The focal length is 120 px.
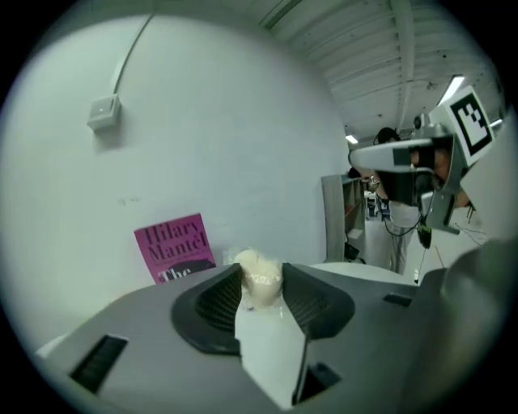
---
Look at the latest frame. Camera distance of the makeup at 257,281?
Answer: approximately 9.2 centimeters
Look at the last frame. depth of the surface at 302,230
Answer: approximately 61.4 centimeters
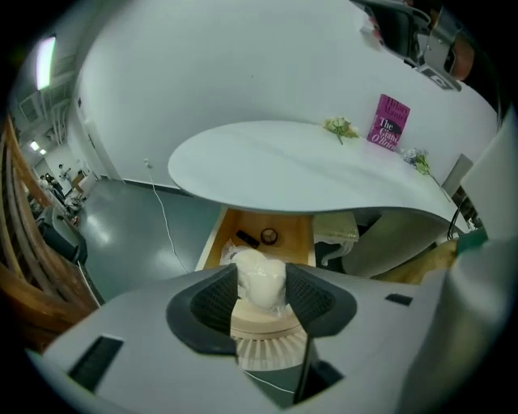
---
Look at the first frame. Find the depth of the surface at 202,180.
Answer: approximately 33.7 centimeters
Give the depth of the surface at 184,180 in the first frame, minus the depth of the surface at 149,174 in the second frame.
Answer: -80.5 centimeters
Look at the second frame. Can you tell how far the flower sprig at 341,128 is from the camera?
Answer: approximately 38.8 centimeters
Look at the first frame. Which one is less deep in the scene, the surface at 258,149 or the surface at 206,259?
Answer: the surface at 206,259
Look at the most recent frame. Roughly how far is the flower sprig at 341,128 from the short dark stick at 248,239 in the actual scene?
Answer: approximately 55.2 centimeters
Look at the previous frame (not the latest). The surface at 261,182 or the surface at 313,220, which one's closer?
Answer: the surface at 261,182
